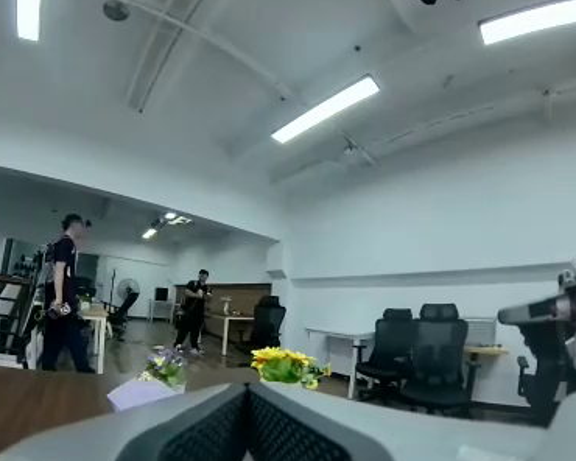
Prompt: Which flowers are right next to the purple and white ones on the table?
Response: The yellow flowers

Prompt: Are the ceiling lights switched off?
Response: No, they are on.

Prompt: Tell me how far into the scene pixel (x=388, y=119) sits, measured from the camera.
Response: Around 2.81 m.

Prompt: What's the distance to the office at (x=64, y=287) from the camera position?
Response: Roughly 1.38 m.

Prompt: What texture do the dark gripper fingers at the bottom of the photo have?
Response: Their surfaces are covered in a grid-like pattern of small openings or dimples.

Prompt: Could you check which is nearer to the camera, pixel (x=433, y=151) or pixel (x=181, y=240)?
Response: That's pixel (x=433, y=151).

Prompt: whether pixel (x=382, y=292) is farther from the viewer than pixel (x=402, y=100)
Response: Yep

